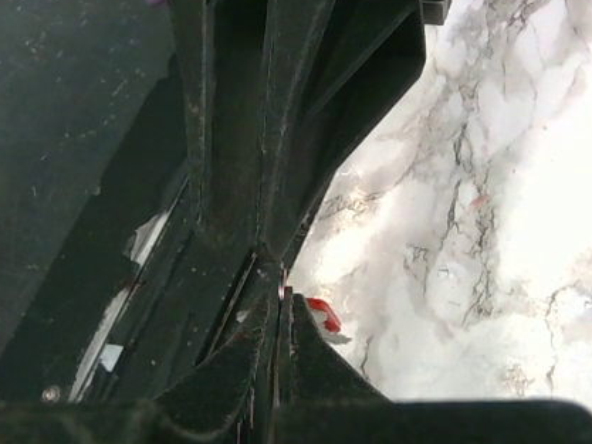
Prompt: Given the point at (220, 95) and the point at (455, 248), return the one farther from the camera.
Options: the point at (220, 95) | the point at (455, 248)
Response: the point at (455, 248)

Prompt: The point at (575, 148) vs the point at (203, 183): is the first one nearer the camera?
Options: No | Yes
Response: No

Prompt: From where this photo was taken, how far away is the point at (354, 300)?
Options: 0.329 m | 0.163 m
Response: 0.329 m

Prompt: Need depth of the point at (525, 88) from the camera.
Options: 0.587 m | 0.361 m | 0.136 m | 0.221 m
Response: 0.361 m

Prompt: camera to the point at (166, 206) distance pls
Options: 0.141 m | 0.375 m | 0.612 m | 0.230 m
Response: 0.375 m

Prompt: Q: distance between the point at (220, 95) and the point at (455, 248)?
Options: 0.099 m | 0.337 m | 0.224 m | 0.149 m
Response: 0.224 m

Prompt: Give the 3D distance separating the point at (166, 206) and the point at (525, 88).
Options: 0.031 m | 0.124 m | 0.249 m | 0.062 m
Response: 0.249 m

